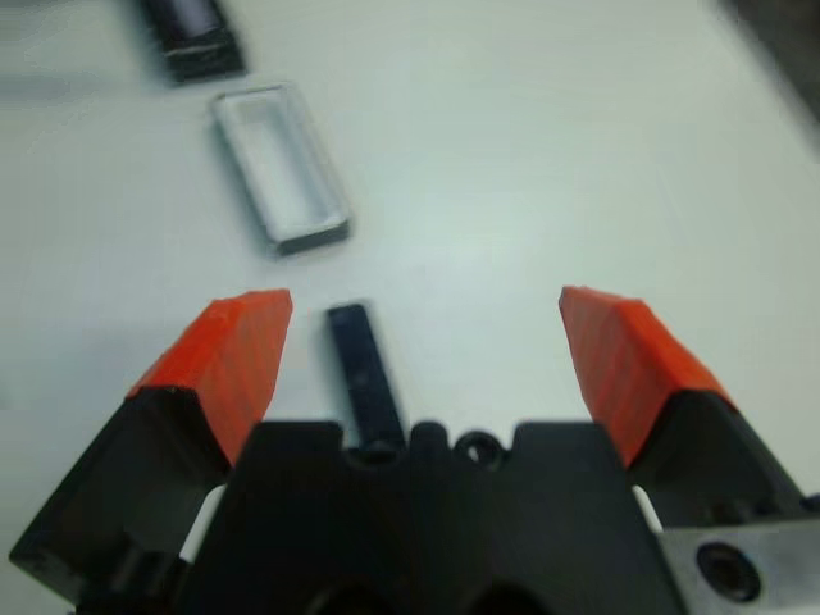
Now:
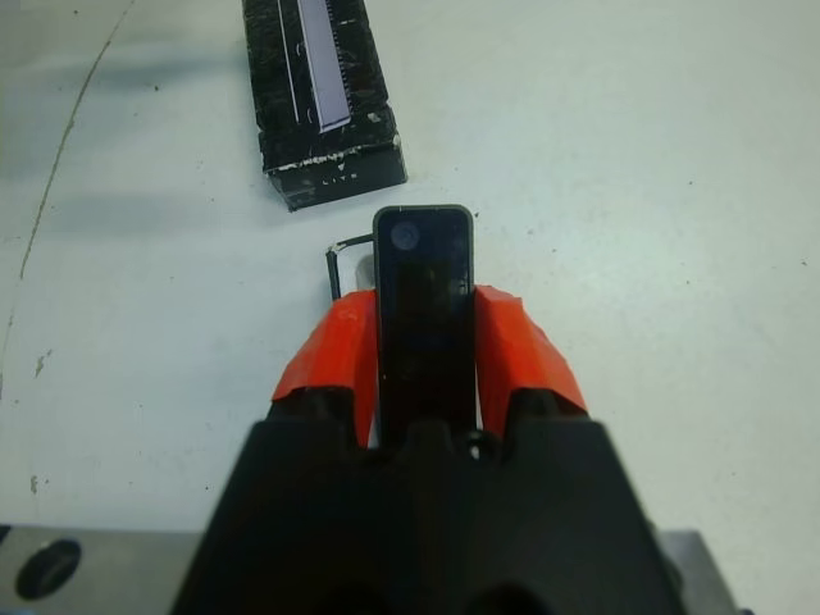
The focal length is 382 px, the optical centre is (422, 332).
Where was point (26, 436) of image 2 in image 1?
out of view
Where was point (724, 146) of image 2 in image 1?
[448, 56]
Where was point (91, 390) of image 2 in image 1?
[28, 201]
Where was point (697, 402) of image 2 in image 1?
[442, 184]
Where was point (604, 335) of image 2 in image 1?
[393, 152]
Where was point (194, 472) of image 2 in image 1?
[134, 244]
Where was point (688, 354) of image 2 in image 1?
[436, 161]
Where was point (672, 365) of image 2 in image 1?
[429, 167]
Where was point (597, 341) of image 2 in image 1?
[390, 156]
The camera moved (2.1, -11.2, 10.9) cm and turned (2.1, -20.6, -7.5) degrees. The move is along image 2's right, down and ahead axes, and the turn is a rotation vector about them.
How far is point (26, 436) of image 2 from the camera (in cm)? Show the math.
In image 1: out of view, so can't triangulate
Estimated depth: about 16.2 cm
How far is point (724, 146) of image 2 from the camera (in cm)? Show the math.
In image 1: (448, 56)
Lens distortion: small
Corrected for the turn = (448, 56) rotated by (-2.1, 20.6, 7.5) degrees = (633, 63)
Shift in x = 633 - 724 = -91 px
Pixels from centre = 633 - 422 = 211 px
Depth = (focal length * move right - pixels from centre * move ahead) / shift = (382 * 2.1 - 211 * 10.9) / (-91) = (802.2 - 2299.9) / (-91) = -1497.7 / (-91) = 16.5 cm
